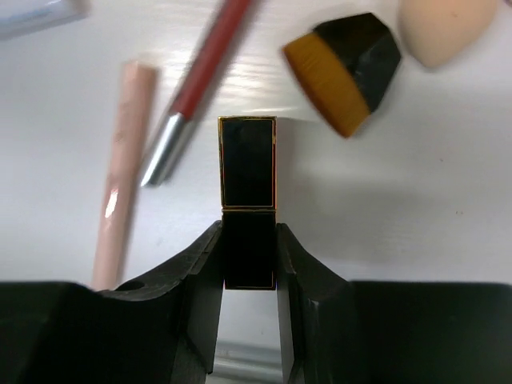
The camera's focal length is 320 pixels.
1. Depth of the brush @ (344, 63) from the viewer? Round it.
5 inches
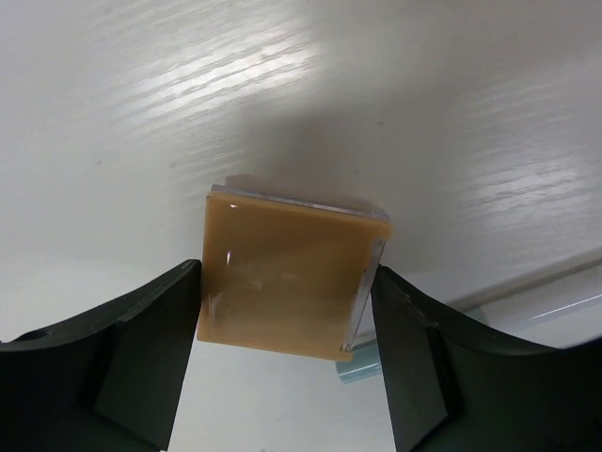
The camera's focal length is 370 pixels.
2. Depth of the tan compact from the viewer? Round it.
5 inches
